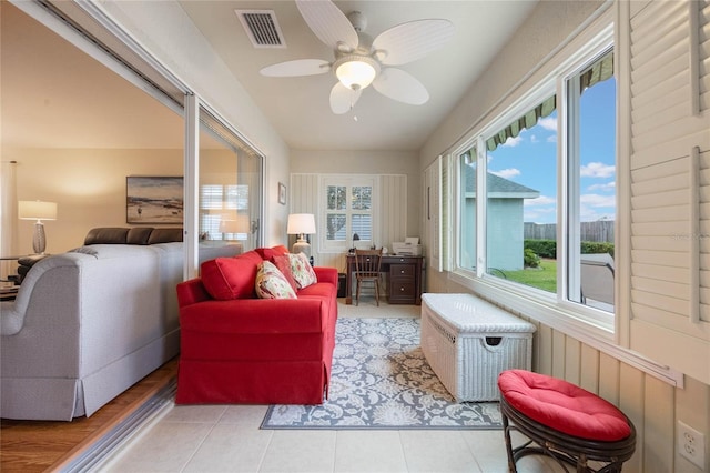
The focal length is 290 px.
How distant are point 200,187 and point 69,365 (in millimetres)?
1308

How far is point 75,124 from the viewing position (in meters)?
3.60

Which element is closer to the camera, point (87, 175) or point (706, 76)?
point (706, 76)

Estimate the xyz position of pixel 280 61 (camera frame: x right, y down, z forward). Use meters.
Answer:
(-0.61, -1.43, 2.34)

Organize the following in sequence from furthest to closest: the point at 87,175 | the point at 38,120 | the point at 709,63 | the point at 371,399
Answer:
the point at 87,175, the point at 38,120, the point at 371,399, the point at 709,63

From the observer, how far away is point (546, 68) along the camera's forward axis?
1.69 m

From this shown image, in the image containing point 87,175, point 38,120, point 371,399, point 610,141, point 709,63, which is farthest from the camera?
point 87,175

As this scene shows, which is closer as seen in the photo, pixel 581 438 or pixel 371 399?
pixel 581 438

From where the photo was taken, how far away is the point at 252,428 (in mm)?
1540

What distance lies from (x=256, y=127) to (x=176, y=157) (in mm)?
2194

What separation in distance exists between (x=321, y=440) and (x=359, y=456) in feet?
0.73

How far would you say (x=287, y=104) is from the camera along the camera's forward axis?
316cm

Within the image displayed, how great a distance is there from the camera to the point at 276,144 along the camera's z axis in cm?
407

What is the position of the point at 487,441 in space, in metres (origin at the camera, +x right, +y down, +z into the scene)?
(0.68, 1.04, 1.46)

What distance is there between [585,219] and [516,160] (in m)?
0.92

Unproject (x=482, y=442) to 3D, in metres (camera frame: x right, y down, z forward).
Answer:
(0.64, 1.04, 1.45)

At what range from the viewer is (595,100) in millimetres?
1479

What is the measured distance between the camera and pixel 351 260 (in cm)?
438

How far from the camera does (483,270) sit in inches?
108

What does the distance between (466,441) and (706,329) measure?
1.11m

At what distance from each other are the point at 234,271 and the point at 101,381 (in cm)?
88

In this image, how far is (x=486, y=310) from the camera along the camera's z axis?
82.3 inches

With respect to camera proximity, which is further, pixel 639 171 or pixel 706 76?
pixel 639 171
